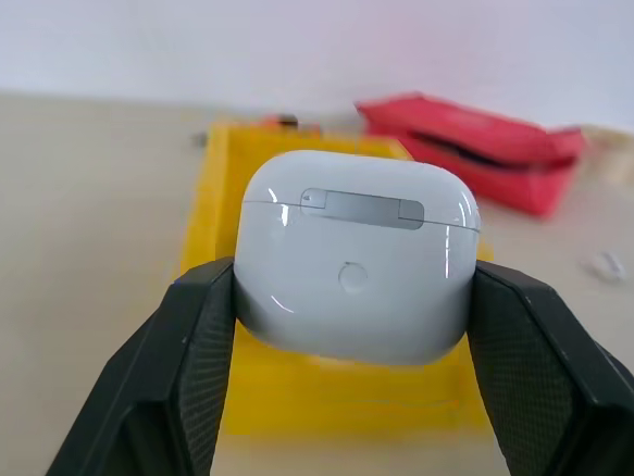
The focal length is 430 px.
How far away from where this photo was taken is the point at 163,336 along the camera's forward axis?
0.065 m

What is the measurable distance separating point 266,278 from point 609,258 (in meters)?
0.374

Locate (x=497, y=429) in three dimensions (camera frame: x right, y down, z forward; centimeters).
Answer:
(3.3, 3.5, 7.7)

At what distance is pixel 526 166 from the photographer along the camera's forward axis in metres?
0.399

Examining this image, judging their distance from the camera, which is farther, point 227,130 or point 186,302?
point 227,130

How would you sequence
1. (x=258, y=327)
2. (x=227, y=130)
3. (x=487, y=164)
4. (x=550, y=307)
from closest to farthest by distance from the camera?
(x=550, y=307) < (x=258, y=327) < (x=227, y=130) < (x=487, y=164)

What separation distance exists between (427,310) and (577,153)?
0.392m

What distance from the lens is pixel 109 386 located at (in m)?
0.060

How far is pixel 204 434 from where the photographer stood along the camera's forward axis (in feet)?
0.226

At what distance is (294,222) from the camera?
0.089m

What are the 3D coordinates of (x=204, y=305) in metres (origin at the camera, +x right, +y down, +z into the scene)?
(-0.020, 0.012, 0.075)

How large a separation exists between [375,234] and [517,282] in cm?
2.8

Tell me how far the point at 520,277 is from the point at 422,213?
0.023 m

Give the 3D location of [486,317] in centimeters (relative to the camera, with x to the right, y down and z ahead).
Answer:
(3.4, 1.6, 8.5)

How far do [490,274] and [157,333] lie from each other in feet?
0.211

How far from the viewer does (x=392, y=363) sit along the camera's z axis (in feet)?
0.293

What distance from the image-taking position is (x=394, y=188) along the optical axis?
0.288ft

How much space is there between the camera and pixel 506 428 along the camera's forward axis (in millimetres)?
73

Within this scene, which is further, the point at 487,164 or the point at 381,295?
the point at 487,164

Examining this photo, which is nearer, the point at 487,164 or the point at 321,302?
the point at 321,302

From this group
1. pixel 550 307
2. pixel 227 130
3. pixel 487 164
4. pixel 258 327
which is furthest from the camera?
pixel 487 164

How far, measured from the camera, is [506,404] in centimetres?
7.3
